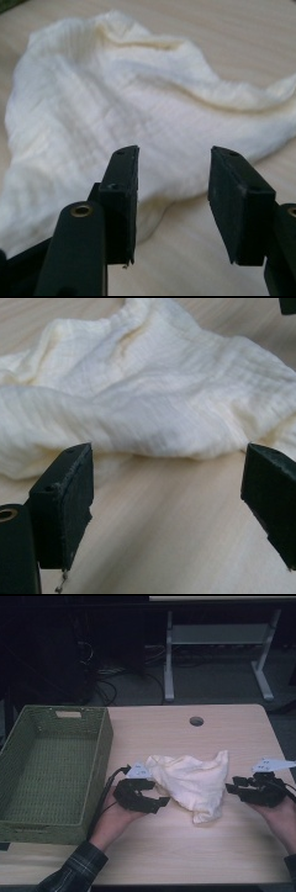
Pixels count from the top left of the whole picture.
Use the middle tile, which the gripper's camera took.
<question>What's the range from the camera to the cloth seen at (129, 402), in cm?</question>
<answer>16.7 centimetres</answer>
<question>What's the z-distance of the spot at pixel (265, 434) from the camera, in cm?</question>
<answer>19.0 centimetres</answer>
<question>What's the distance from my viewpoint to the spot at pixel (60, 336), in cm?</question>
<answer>23.6 centimetres</answer>
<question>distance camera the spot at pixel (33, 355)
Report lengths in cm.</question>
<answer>21.8 centimetres</answer>
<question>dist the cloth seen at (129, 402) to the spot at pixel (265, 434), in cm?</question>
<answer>9.9 centimetres</answer>
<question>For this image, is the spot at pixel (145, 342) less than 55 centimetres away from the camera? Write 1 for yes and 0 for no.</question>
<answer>1</answer>
